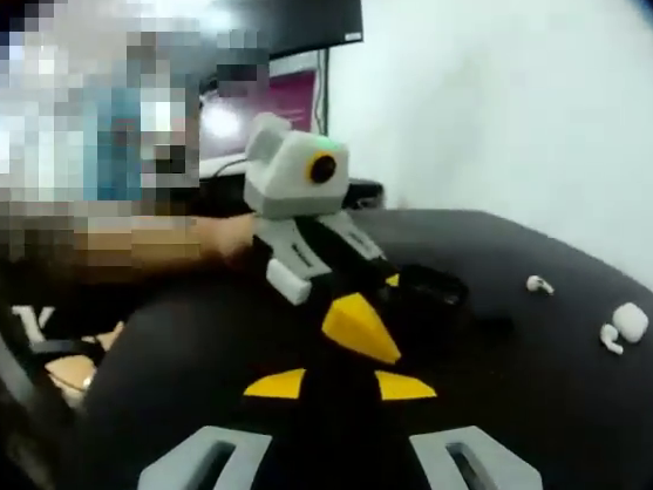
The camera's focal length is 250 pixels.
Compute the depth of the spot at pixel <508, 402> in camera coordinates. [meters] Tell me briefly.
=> Maybe 0.083 m.
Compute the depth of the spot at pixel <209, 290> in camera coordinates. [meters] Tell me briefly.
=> Maybe 0.213 m.
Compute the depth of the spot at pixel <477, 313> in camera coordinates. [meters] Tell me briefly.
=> Maybe 0.164 m.
